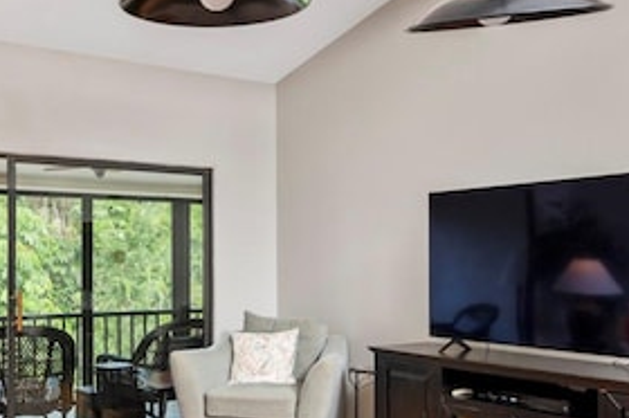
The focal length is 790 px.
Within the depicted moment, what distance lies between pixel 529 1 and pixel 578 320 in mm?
2363

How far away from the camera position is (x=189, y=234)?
18.2 feet

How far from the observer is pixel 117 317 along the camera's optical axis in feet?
17.2

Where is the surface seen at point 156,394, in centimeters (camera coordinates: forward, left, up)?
(519, 108, -126)

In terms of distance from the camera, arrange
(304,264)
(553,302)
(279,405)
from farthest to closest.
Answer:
(304,264) > (279,405) > (553,302)

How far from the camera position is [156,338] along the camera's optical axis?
5.37 metres

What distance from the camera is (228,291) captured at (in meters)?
5.59

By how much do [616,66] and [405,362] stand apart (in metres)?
1.75

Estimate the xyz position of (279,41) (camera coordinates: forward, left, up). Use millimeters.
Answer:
(5191, 244, 1076)

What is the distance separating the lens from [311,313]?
5.49 metres

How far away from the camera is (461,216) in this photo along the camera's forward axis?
4.23 meters

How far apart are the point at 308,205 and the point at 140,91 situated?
1400mm

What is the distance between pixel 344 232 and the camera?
525 centimetres

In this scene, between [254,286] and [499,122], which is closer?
[499,122]

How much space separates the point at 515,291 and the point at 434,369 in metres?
0.56

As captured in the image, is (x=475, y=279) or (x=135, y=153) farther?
(x=135, y=153)

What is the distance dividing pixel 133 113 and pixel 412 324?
2270 millimetres

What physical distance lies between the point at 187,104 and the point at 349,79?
1.13 m

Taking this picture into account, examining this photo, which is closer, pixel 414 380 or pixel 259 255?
pixel 414 380

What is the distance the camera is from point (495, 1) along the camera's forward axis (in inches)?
66.0

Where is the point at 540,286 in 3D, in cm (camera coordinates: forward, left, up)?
(387, -104, -37)

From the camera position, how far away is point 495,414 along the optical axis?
12.5 feet

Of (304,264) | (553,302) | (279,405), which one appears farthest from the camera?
(304,264)
